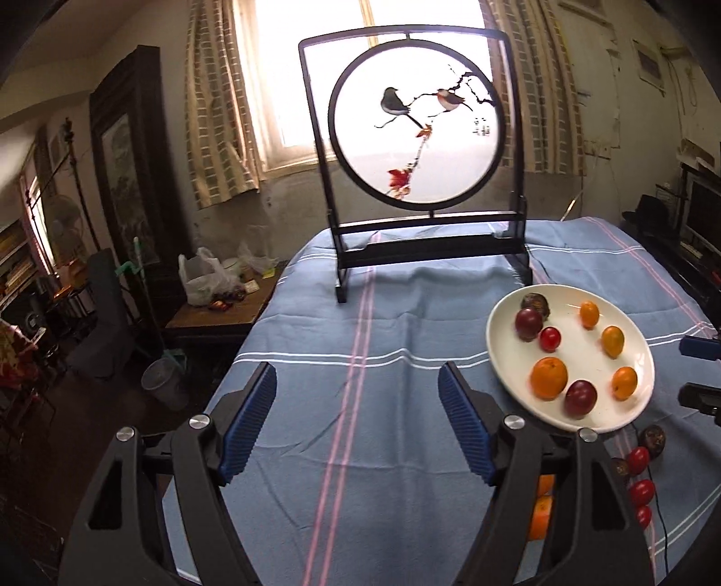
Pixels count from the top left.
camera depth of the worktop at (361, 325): 40.6 centimeters
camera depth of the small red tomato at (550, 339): 28.0 centimeters
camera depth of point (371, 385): 31.0 centimeters
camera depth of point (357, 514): 18.6 centimeters
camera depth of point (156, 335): 143.0 centimeters
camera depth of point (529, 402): 23.7 centimeters
